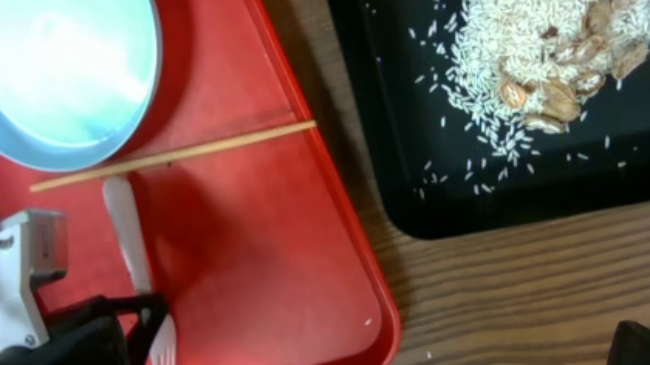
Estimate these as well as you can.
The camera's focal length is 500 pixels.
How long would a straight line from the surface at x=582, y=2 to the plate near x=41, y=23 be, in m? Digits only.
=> 0.349
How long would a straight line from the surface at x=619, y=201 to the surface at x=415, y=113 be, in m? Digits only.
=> 0.124
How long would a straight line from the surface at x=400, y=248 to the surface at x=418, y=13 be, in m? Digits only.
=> 0.148
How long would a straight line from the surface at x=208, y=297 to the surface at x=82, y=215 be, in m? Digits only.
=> 0.114
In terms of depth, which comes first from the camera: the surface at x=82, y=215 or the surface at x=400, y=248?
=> surface at x=400, y=248
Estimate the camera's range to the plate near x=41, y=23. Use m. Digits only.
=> 0.356
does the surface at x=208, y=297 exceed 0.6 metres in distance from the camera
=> no
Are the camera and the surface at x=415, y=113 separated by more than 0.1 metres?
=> yes
